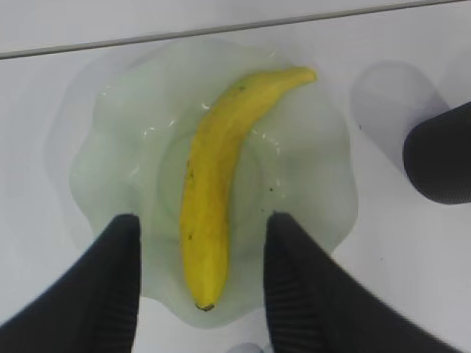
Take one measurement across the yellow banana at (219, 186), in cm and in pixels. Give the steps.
True size ≈ 16.9 cm
Endpoints: (183, 269), (271, 70)
Size in pixels = √((271 − 183)² + (269 − 70)²) = 218 px
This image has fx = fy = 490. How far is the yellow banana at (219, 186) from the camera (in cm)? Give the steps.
Distance from the camera = focal length × true size / size in pixels = 490 × 16.9 / 218 = 38.0 cm
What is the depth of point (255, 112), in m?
0.398
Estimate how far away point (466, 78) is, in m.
0.475
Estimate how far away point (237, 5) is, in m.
0.471
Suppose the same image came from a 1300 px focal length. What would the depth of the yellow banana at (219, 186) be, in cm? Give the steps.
Distance from the camera = focal length × true size / size in pixels = 1300 × 16.9 / 218 = 100.8 cm
